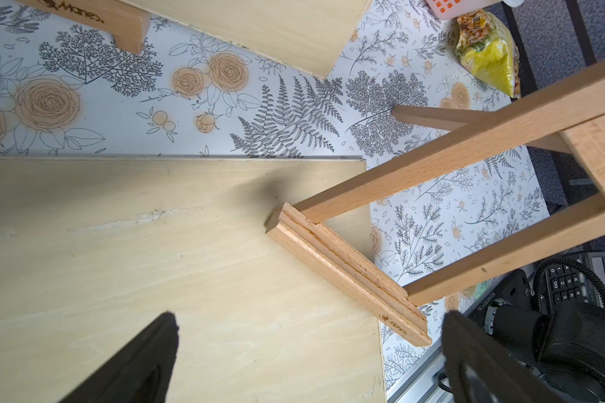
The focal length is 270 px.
How should I move — left/right, up/down — so the gripper aims at the wooden easel seen at (561,119)?
Right 13.0 cm; up 4.7 cm
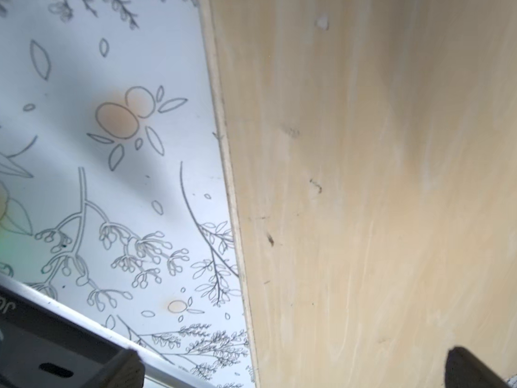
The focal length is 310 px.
How should I move — left/right, up/down — so the gripper aims at the board seen at (472,71)?
Right 7.2 cm; up 6.9 cm
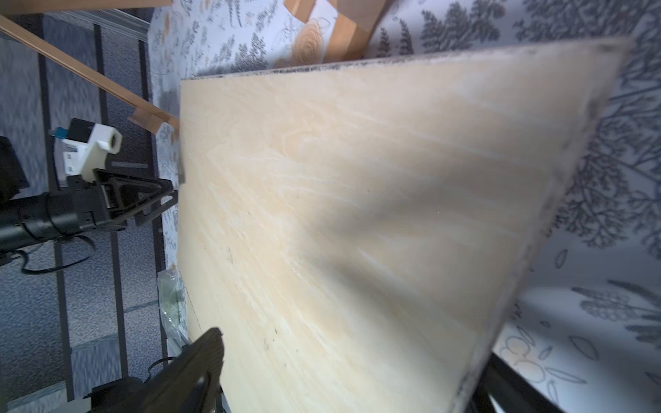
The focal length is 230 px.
How should I move — left/right, up/down — so the gripper aims at the board seen at (375,181)?
Right 1.6 cm; up 5.6 cm
